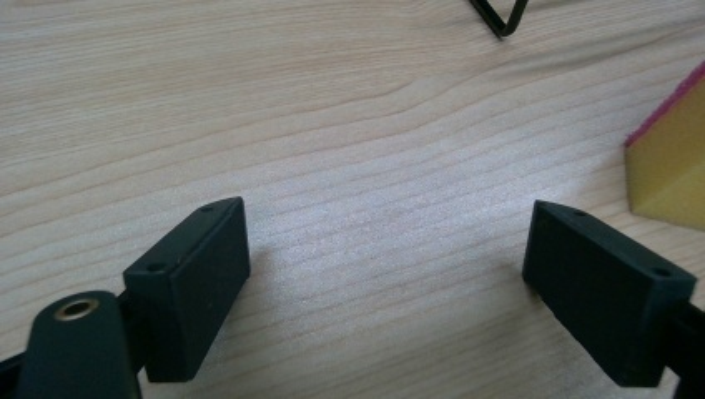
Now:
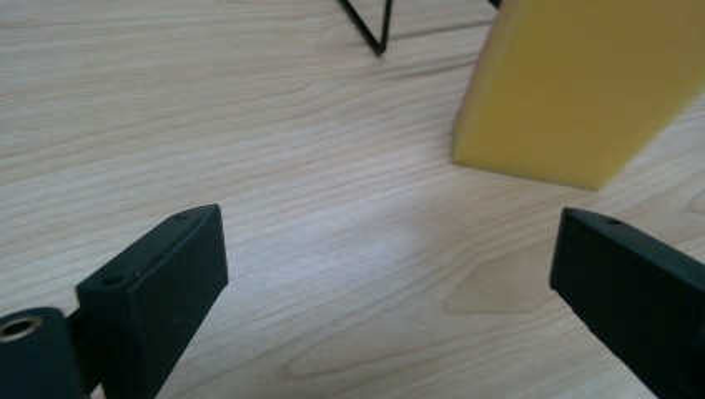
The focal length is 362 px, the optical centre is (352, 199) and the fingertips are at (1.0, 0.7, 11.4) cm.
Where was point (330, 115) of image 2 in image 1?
[441, 131]
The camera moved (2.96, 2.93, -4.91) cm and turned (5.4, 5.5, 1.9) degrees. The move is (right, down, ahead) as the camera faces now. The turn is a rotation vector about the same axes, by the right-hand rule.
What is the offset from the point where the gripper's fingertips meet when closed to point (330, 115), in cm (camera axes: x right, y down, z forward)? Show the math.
Match in image 1: (441, 131)
Lens distortion: small
Without the rotation = (441, 131) rotated by (-5.4, -5.5, -1.9) degrees = (402, 164)
Parallax in x = 402 - 330 = 72 px
Pixels from centre = 402 - 352 = 50 px
Depth = (focal length * move right - pixels from centre * move ahead) / parallax = (362 * 2.96 - 50 * (-4.91)) / 72 = (1071.52 - (-245.5)) / 72 = 1317.02 / 72 = 18.3 cm
Right of the camera = (x - centre x) * depth / focal length = (330 - 352) * 18.3 / 362 = -1.1 cm
Down from the camera = (y - centre y) * depth / focal length = (115 - 199) * 18.3 / 362 = -4.2 cm
Offset = (right, down, depth) - fingertips = (-1.1, -4.2, 18.3) - (1.0, 0.7, 11.4) = (-2.1, -4.9, 6.9) cm
If I closed now, would that point be between the fingertips? no
